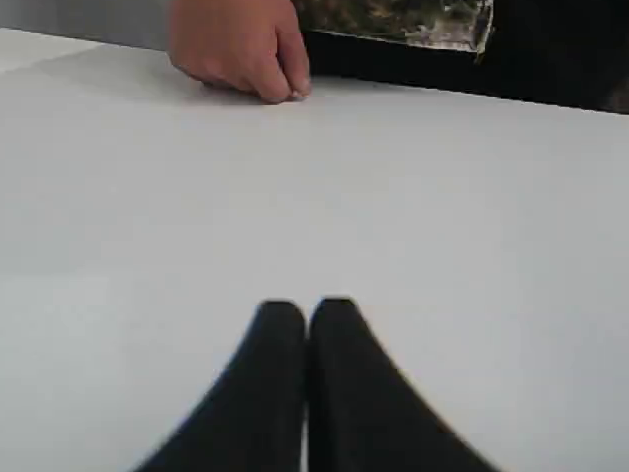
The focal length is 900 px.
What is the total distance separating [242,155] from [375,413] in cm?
51.1

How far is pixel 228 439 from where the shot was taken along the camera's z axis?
0.271 feet

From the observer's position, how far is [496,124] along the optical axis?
25.84 inches

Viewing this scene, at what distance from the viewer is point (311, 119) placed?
25.29 inches

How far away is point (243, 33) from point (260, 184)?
120 mm

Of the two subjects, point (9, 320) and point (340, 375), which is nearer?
point (340, 375)

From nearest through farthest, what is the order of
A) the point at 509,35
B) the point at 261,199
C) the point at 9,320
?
the point at 9,320, the point at 261,199, the point at 509,35

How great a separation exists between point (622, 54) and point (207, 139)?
1.185ft

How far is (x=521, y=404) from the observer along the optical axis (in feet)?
1.360

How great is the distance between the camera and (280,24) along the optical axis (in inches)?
24.63

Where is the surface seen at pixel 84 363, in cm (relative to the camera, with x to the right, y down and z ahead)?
(-10.4, 5.7, 41.5)

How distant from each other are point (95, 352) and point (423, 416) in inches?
13.82

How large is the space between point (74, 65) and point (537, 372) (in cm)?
44.1

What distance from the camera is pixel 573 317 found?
1.547 feet

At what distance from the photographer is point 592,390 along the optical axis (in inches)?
16.76

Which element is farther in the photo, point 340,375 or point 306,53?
point 306,53

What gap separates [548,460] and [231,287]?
0.174m

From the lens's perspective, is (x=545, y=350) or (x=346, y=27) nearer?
(x=545, y=350)

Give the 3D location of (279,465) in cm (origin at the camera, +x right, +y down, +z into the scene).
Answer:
(-0.3, 1.9, 7.9)

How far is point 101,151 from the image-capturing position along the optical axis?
580 mm

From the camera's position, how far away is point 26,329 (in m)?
0.430

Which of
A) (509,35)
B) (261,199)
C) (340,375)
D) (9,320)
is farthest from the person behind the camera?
(509,35)

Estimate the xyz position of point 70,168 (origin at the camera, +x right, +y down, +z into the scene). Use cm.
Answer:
(-15.3, -4.2, 56.0)
